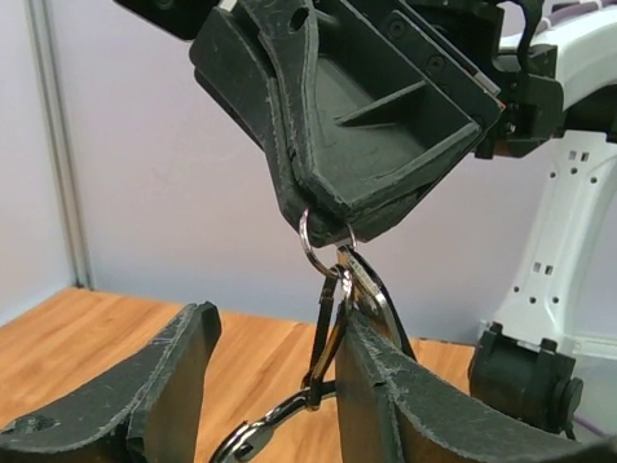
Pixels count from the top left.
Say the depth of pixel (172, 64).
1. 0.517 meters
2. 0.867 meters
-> 2.
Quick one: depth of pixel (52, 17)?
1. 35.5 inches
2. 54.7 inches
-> 1.
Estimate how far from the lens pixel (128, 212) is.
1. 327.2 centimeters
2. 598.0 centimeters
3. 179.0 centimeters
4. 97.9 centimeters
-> 4.
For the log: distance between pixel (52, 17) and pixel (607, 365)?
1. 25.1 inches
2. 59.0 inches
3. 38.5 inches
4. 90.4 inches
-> 3.
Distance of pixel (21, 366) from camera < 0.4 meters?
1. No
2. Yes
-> 1.
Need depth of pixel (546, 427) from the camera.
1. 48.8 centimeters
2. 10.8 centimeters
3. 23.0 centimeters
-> 1.
